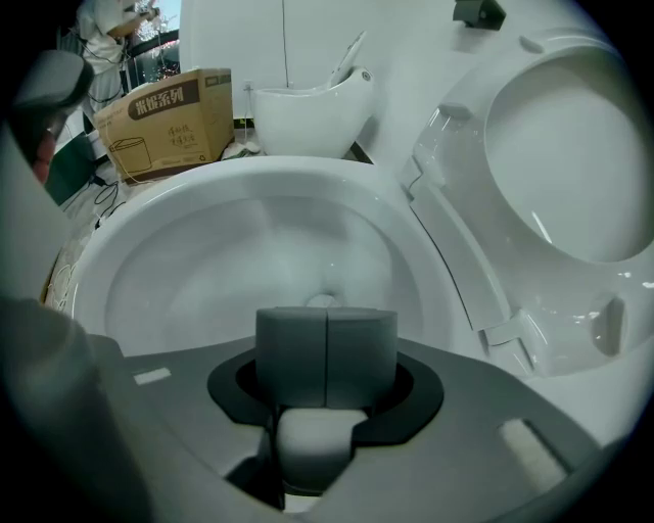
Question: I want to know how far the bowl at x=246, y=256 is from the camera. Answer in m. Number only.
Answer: 0.223

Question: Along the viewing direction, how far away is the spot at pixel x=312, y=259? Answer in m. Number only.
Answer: 0.273

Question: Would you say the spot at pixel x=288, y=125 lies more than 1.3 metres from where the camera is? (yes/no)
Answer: no

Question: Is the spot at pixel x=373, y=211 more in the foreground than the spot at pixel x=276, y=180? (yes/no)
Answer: no

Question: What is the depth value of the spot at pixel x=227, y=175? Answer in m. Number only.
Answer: 0.150

